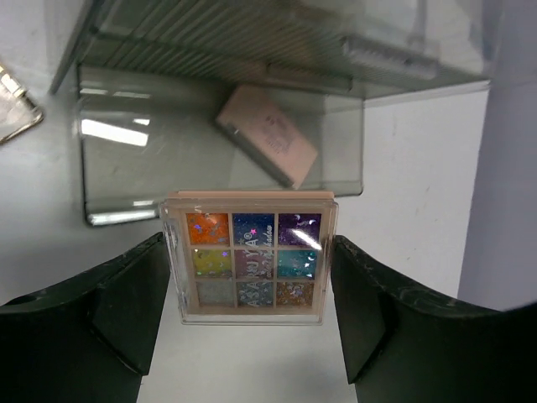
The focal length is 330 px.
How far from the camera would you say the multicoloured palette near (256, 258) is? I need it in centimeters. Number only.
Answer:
13.9
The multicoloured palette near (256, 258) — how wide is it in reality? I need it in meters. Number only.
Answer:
0.067
